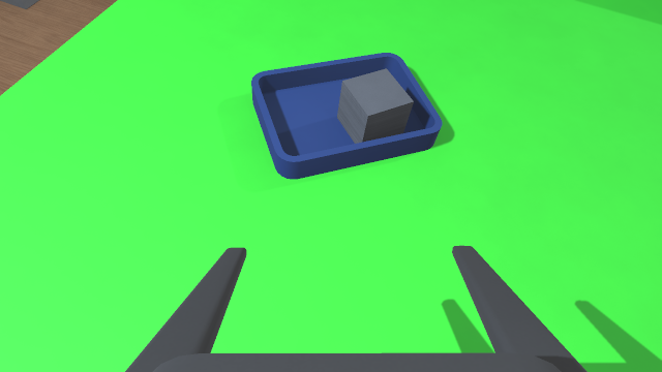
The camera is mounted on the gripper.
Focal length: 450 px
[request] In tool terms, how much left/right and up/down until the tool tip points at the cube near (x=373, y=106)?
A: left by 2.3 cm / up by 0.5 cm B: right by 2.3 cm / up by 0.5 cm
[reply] B
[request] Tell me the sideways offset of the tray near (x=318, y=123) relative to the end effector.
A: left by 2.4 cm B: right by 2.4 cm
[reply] A
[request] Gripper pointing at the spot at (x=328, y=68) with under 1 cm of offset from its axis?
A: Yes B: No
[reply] B
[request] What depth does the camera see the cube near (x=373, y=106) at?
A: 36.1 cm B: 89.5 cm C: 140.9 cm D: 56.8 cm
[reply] A
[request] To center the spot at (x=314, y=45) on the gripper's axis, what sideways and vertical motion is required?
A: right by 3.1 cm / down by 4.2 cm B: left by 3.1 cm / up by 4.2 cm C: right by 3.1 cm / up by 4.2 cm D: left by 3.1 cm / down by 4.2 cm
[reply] B
